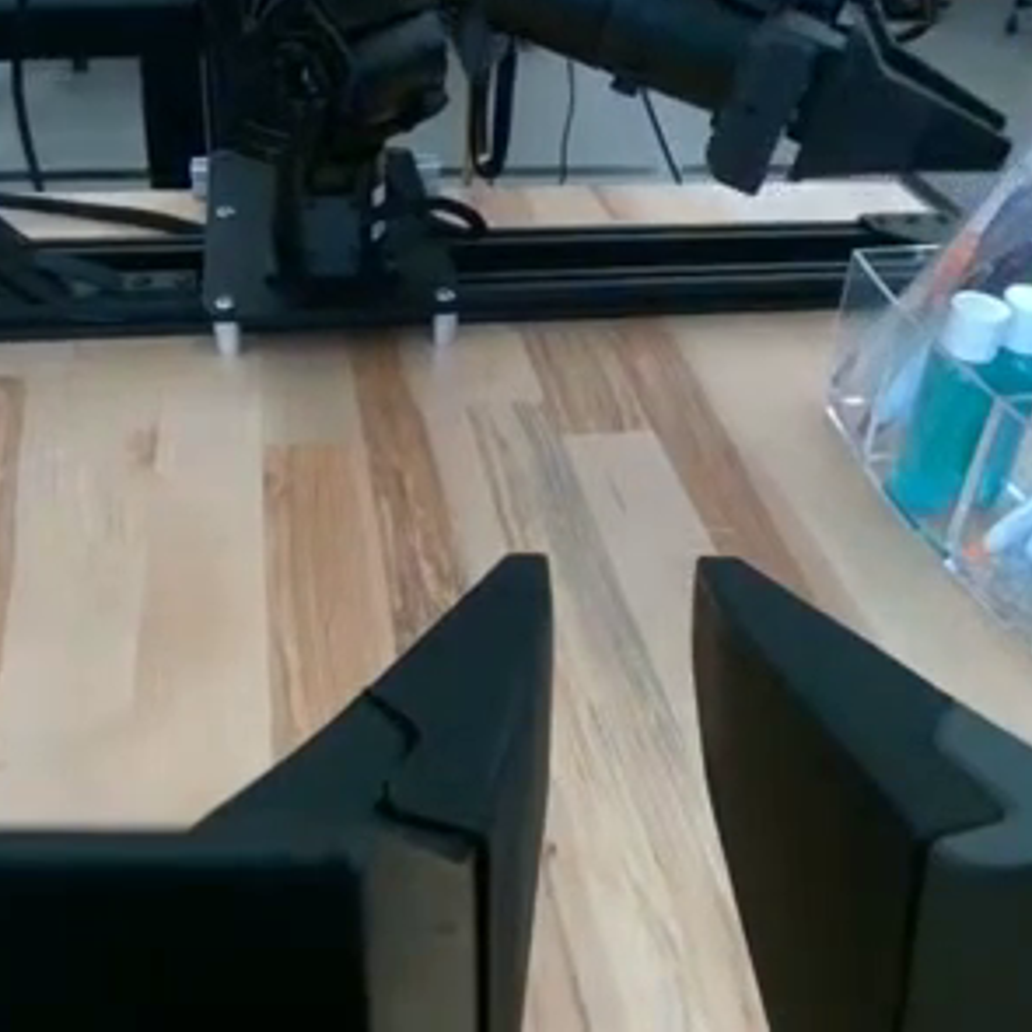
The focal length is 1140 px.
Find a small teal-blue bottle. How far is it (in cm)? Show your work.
Pixel: (953, 404)
Edges: (916, 520), (986, 296)
Span in the image = √((986 - 916)² + (520 - 296)²) = 235 px
Actual span ≈ 9.6 cm
Depth = focal length · actual span / span in the image = 1140 · 9.6 / 235 = 46.6 cm
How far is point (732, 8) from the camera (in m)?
0.406
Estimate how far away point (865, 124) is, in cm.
39.8
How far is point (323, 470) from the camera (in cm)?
47.8
